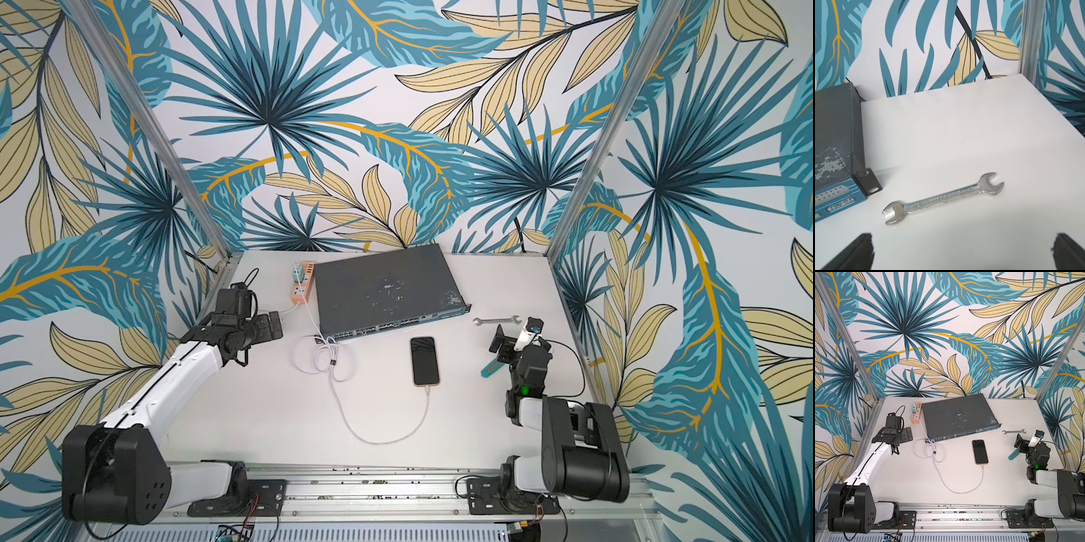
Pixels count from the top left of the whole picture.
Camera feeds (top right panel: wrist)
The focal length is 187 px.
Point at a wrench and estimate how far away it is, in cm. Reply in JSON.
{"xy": [944, 198], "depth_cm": 23.8}
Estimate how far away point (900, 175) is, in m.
0.273
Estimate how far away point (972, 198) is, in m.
0.234
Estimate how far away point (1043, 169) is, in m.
0.255
